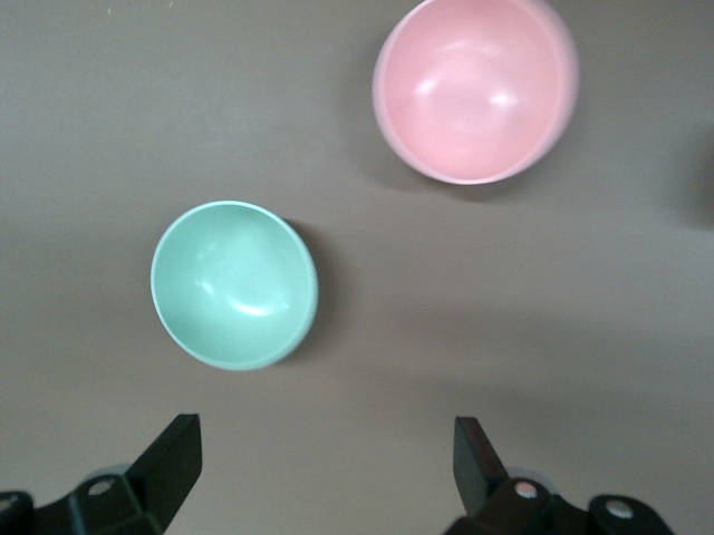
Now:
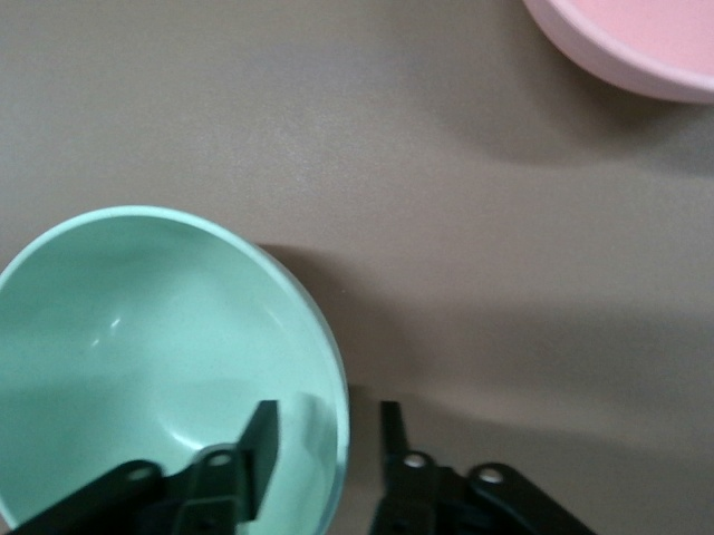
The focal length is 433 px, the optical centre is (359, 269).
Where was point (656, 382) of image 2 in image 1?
[447, 287]
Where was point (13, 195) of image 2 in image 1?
[146, 184]
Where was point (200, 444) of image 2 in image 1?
[243, 311]
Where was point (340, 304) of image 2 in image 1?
[314, 248]
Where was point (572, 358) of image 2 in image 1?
[414, 275]
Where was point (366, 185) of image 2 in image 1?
[328, 194]
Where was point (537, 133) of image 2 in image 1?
[403, 177]
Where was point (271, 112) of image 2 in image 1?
[285, 155]
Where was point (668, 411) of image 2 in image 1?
[451, 299]
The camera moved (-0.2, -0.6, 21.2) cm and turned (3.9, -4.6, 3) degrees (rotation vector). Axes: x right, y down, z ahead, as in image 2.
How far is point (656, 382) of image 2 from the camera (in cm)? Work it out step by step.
Match in image 1: (447, 287)
Lens distortion: small
With the camera's turn undone = (447, 287) rotated by (-3.9, 4.6, -3) degrees = (486, 312)
Disparity in x = 486 - 656 = -170 px
Pixels from centre = 486 - 359 = 127 px
Depth = (focal length × move right - pixels from centre × move ahead) / disparity = (433 × (-0.2) - 127 × 21.2) / (-170) = (-86.6 - 2692.4) / (-170) = -2779 / (-170) = 16.3 cm
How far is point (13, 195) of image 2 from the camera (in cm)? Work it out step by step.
Match in image 1: (146, 184)
Lens distortion: small
With the camera's turn undone = (146, 184) rotated by (-3.9, 4.6, -3) degrees = (186, 227)
Disparity in x = 186 - 13 = 173 px
Pixels from centre = 186 - 359 = -173 px
Depth = (focal length × move right - pixels from centre × move ahead) / disparity = (433 × (-0.2) - (-173) × 21.2) / 173 = (-86.6 - (-3667.6)) / 173 = 3581 / 173 = 20.7 cm
